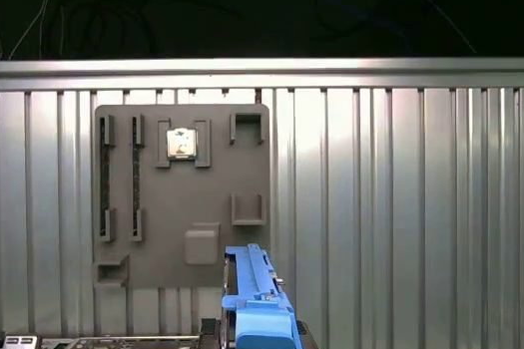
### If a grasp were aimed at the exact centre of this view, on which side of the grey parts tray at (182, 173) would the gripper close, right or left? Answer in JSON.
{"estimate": "right"}

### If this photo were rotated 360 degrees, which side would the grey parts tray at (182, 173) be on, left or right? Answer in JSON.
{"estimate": "left"}

